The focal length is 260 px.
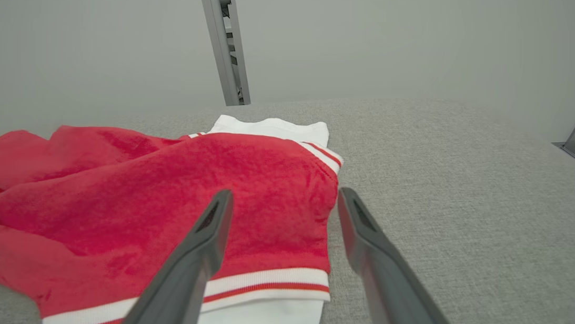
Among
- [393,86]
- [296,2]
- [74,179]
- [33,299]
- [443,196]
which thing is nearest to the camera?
[33,299]

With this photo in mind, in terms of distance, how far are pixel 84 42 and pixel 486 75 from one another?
967mm

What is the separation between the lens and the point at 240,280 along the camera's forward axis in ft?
0.489

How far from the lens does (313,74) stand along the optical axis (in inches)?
25.95

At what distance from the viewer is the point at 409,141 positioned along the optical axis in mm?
280

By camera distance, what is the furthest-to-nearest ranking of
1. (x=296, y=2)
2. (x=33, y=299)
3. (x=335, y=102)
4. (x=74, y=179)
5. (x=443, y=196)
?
(x=296, y=2) → (x=335, y=102) → (x=443, y=196) → (x=74, y=179) → (x=33, y=299)

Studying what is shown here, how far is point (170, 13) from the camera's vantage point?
0.563 metres

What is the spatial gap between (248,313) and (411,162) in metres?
0.195

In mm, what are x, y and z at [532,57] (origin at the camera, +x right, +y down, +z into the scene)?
(600, -257, 635)

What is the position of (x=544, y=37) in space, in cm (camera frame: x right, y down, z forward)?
(60.5, -29.5, 60.8)

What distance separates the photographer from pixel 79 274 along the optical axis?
0.146 metres

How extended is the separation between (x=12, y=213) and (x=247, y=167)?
0.180 metres

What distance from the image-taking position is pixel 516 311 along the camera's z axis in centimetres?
14.1

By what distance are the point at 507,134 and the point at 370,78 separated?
41.1cm

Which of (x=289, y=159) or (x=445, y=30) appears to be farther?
(x=445, y=30)

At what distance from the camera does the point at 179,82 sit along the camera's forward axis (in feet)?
2.115

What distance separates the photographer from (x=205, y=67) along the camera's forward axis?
63.2cm

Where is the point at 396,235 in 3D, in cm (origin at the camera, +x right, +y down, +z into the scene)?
(7.6, 5.1, 18.1)

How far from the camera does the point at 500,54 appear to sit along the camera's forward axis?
0.633 m

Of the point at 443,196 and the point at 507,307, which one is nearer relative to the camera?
the point at 507,307

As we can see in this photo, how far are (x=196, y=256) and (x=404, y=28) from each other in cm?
68.7

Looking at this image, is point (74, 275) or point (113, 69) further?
point (113, 69)

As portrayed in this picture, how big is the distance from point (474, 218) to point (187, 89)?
64.6cm
